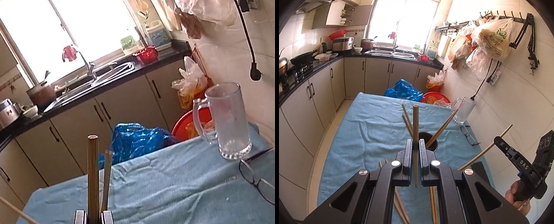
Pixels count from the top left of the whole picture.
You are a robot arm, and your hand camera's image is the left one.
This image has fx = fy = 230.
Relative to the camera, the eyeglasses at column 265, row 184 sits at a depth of 36cm.
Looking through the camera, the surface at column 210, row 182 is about 43cm away.
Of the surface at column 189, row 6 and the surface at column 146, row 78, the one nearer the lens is the surface at column 189, row 6.
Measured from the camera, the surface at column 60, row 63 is 203cm away.
